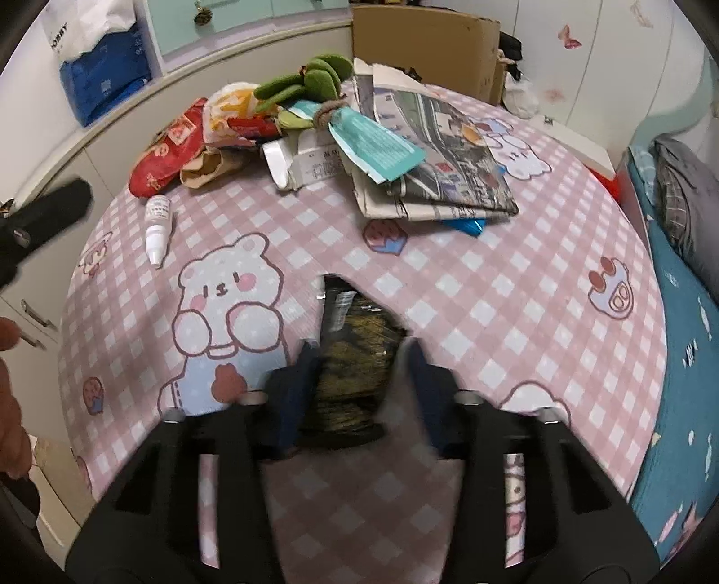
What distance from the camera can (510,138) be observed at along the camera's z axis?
24.0cm

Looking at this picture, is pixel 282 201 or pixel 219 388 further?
pixel 282 201

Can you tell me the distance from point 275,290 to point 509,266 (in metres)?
0.138

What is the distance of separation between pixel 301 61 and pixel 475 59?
20.25 inches

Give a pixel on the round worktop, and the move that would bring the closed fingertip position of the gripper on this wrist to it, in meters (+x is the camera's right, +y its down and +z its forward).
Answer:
(494, 291), offset (0.073, -0.028, 0.013)

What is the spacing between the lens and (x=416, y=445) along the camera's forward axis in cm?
10.3

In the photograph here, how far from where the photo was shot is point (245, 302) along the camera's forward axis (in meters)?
0.143

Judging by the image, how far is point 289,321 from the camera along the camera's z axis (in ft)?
0.450

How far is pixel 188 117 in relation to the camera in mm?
194

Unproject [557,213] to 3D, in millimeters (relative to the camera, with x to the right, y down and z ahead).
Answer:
(156, -51, 177)

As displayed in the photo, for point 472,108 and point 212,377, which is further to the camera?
point 472,108

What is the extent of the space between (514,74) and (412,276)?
1325 mm

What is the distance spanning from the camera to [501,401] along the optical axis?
11.0 cm

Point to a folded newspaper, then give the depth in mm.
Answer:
[441,148], 163 mm

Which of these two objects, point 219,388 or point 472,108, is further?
point 472,108

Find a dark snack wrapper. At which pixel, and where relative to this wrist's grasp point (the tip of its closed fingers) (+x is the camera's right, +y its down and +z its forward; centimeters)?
[355, 355], offset (-0.4, -0.5, -2.0)

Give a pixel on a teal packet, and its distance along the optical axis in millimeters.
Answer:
[373,141], 137 millimeters

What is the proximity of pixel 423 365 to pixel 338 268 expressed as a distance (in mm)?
78

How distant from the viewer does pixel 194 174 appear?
189mm

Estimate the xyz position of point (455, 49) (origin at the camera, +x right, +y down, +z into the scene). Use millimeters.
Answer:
(273, -664, 570)

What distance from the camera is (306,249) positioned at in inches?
6.41
